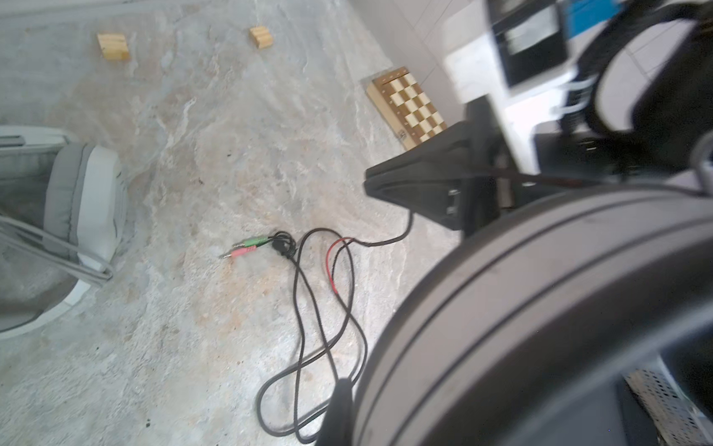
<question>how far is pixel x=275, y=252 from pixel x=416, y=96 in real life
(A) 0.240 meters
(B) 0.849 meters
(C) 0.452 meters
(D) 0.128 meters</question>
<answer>C</answer>
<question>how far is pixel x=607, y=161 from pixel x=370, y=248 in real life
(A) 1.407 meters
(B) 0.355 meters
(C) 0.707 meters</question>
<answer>B</answer>
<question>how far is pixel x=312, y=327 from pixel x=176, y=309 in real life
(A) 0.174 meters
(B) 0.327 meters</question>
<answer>A</answer>
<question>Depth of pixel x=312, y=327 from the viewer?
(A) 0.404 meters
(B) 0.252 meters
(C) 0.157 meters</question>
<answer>A</answer>
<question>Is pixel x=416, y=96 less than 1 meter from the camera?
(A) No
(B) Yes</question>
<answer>B</answer>
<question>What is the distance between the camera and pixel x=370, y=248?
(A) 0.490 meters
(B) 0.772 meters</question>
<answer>A</answer>
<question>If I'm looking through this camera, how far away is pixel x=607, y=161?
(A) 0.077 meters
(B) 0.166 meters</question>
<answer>B</answer>
